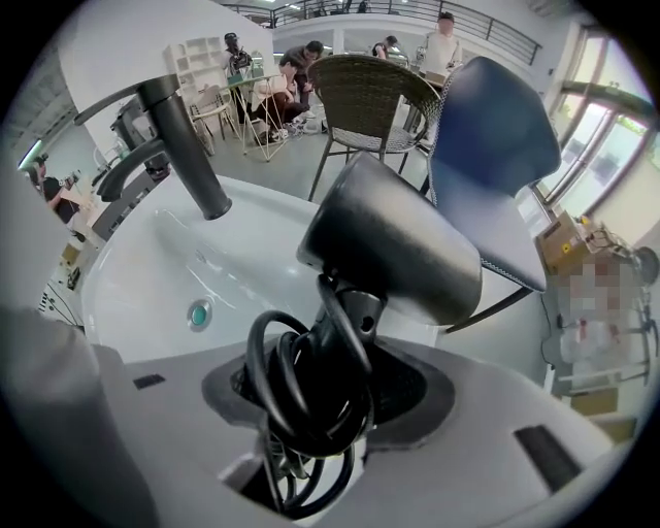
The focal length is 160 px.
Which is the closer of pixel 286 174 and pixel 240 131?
pixel 286 174

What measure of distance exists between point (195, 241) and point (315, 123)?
197.5 centimetres

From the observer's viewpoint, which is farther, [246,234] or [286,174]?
[286,174]

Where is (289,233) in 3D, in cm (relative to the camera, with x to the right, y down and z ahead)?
(-4.6, -3.1, 17.0)

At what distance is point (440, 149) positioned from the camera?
365mm

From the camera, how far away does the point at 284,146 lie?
130.1 cm

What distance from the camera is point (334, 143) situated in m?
1.331

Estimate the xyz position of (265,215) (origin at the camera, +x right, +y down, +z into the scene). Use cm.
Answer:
(-8.1, -5.7, 18.3)

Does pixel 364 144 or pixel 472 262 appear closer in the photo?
pixel 472 262

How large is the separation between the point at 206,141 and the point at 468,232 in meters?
2.463

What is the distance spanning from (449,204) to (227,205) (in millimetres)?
418

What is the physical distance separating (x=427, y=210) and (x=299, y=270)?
0.123 metres

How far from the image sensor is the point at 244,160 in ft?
3.942

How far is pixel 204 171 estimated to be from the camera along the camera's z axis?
13.7 cm

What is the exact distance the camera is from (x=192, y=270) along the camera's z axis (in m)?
0.198

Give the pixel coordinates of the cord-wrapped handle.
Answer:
(333,347)

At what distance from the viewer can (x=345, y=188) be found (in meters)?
0.073

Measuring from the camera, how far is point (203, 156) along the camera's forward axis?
0.421 feet
